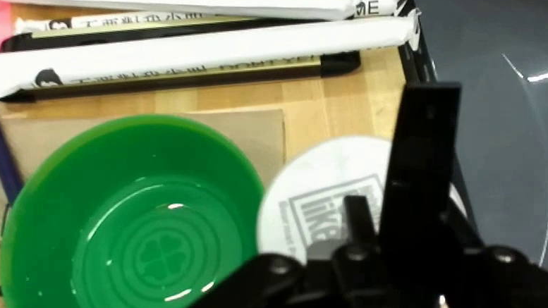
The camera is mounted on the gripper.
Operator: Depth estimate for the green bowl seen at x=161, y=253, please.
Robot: 273 mm
